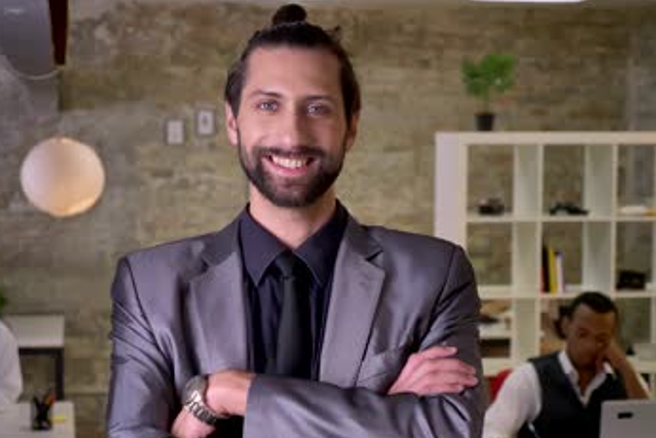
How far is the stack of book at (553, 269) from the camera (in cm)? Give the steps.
Opposite edges: (551, 246), (553, 293)
Physical size ≈ 27.2 cm
Size in pixels = sqrt((553 - 551)^2 + (293 - 246)^2) = 47 px
Focal length ≈ 1200 px
Distance from the camera = focal length * physical size / size in pixels = 1200 * 27.2 / 47 = 694.5 cm
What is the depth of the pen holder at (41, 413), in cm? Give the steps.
Opposite edges: (43, 396), (42, 430)
Physical size ≈ 15.8 cm
Size in pixels = sqrt((43 - 42)^2 + (430 - 396)^2) = 34 px
Distance from the camera = focal length * physical size / size in pixels = 1200 * 15.8 / 34 = 557.6 cm
